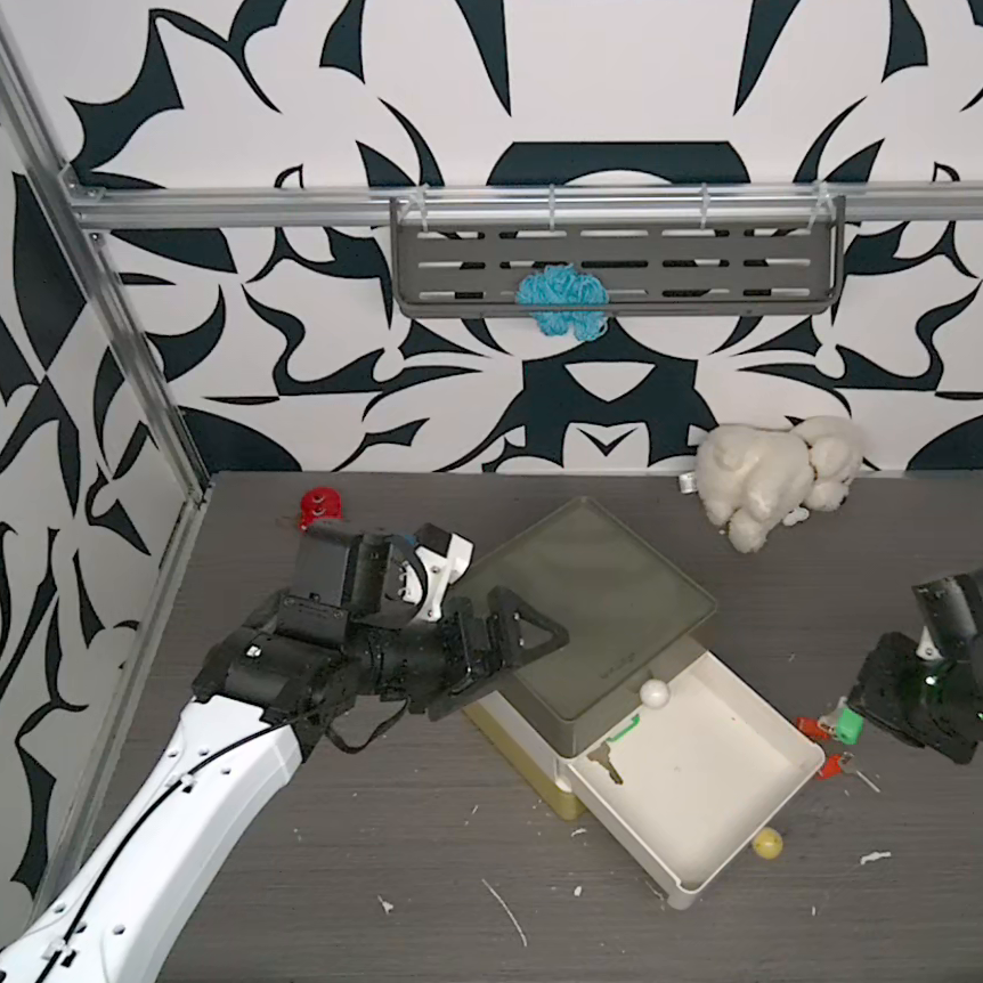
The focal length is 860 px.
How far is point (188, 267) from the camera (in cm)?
102.4
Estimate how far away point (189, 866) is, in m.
0.45
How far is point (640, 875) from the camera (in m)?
0.81
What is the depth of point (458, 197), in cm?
95.2
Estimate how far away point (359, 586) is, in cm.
59.6
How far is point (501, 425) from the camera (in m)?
1.20
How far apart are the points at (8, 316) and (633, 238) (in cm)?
65.0
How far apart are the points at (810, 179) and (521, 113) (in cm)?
31.9
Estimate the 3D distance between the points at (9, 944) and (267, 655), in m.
0.19
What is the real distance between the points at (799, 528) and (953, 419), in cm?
27.1
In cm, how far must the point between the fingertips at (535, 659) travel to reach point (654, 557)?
19.7
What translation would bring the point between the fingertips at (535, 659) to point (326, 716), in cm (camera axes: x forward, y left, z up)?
-18.5, 12.5, -1.6
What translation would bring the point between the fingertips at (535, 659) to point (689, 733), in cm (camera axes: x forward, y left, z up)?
15.9, -15.3, -9.4
